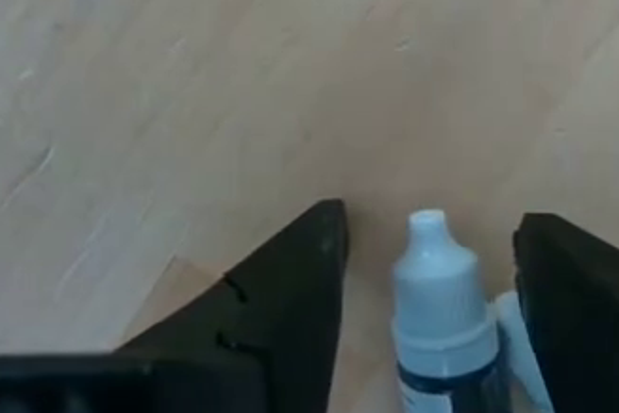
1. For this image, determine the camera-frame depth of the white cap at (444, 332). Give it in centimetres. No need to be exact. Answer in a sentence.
The white cap at (444, 332) is at a depth of 10 centimetres.
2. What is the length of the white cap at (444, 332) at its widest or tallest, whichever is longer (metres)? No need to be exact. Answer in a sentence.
The longest visible dimension of the white cap at (444, 332) is 0.03 metres.
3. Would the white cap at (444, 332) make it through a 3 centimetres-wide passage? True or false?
true
